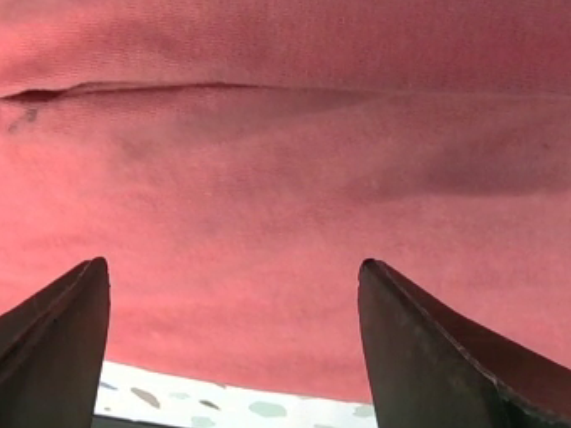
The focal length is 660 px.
The gripper's remaining advance to be level with the cloth located at <234, 41> is 3.2 centimeters.
